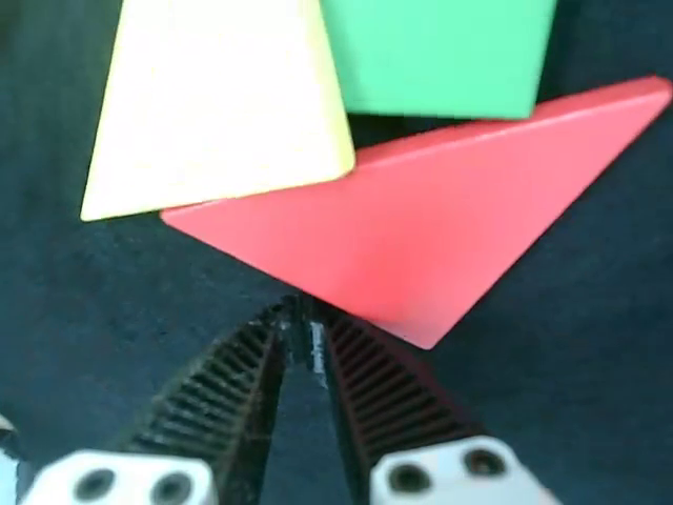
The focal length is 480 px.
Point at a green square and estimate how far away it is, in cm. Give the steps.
Pixel: (452, 58)
Opposite edges: (334, 58), (543, 58)
Size in the image = 543 − 334 = 209 px
Actual size ≈ 3.5 cm
Distance from the camera = focal length × actual size / size in the image = 480 × 3.5 / 209 = 8.0 cm
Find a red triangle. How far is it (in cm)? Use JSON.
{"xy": [401, 242], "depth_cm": 10.3}
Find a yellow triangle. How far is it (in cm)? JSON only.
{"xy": [223, 107], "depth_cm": 9.0}
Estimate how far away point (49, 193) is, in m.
0.123
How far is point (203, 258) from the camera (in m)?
0.126
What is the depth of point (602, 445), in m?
0.134
